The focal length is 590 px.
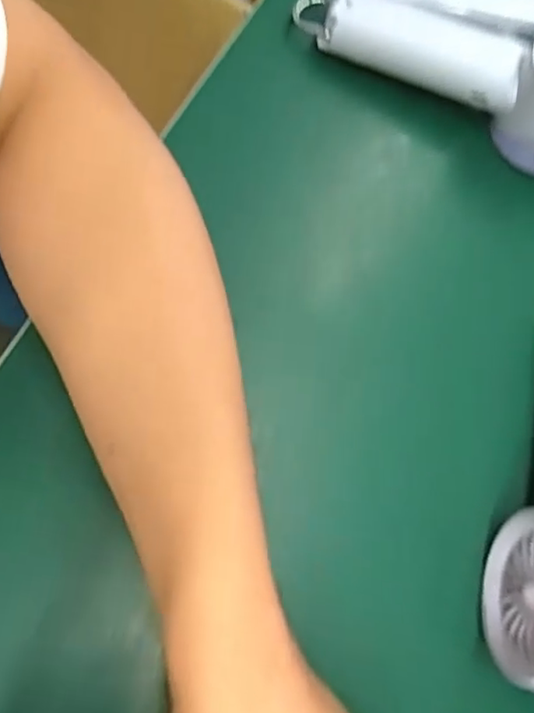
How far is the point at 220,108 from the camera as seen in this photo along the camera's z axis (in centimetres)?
48.7

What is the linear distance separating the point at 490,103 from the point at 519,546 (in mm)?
230

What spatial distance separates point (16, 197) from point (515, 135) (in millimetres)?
280

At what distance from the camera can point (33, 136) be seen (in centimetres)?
24.9

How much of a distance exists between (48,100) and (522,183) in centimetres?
28.6

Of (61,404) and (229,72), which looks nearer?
(61,404)

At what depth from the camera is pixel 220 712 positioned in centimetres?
20.6

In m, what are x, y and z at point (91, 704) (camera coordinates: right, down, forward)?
(-0.083, 0.151, 0.283)

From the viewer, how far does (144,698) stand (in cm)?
28.8

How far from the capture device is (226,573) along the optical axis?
22.2cm

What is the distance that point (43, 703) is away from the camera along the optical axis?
280 mm

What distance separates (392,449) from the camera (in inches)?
17.68

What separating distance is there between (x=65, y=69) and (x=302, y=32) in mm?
171

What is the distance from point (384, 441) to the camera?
1.487ft

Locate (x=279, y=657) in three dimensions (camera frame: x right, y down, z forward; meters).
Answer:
(0.001, 0.094, 0.214)

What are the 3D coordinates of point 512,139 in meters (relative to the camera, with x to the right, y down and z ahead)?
(0.138, -0.130, 0.352)

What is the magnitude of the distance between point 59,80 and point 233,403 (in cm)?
16.9

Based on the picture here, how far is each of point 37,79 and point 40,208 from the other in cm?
6.1

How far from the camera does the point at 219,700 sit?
8.17 inches
